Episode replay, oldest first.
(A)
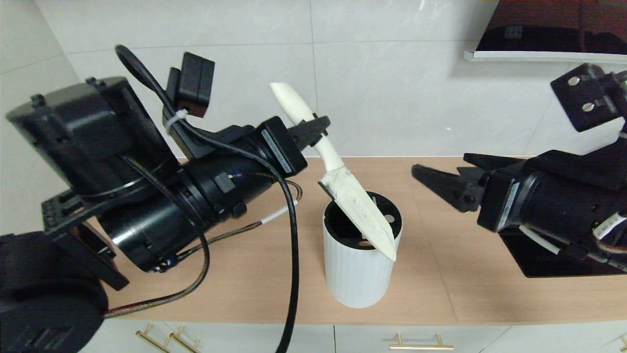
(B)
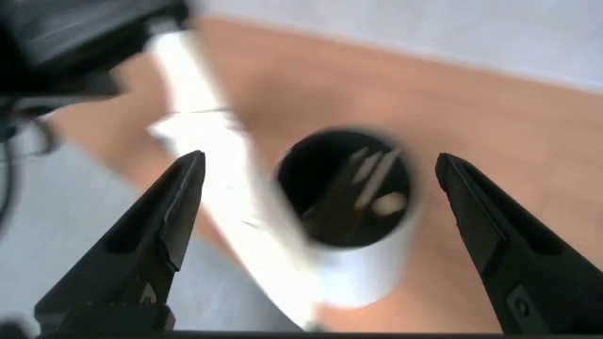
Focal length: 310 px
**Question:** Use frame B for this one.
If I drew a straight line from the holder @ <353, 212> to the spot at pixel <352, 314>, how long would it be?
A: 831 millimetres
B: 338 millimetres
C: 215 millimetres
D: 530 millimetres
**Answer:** C

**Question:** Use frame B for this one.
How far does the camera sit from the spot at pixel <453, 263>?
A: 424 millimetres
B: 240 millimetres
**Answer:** A

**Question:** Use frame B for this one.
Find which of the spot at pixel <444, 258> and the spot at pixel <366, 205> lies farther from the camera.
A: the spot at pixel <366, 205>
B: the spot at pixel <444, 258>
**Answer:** B

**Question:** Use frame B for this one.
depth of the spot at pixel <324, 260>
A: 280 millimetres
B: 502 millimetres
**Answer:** A

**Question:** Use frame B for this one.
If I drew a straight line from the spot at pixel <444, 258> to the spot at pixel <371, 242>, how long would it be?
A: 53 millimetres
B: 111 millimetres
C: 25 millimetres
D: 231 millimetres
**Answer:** D

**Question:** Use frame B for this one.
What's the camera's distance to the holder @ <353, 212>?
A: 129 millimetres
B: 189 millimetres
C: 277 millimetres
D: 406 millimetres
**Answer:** C

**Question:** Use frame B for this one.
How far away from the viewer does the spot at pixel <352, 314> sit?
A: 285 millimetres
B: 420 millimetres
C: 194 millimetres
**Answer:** B

